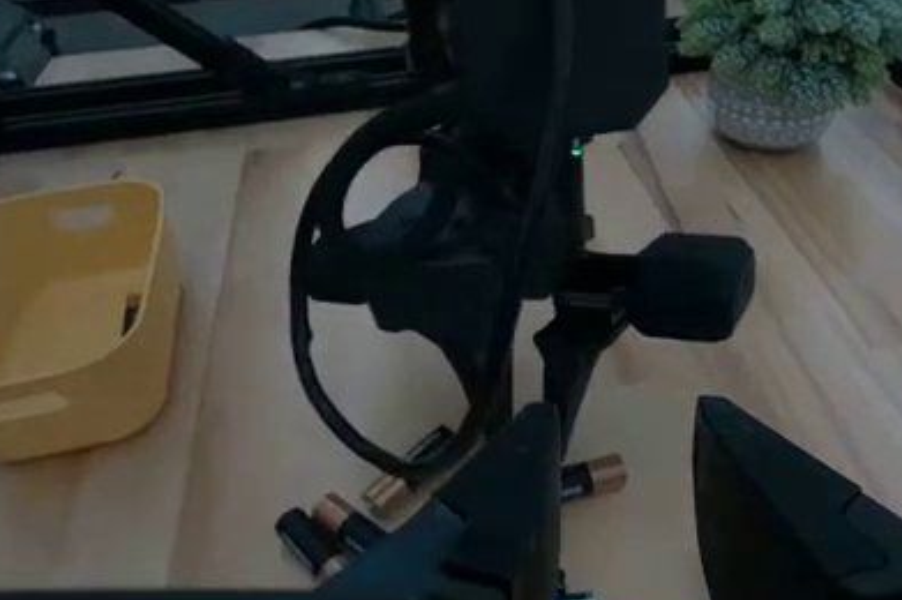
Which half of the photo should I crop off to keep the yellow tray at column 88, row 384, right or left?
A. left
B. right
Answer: B.
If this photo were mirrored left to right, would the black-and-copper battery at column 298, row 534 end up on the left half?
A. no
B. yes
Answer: A.
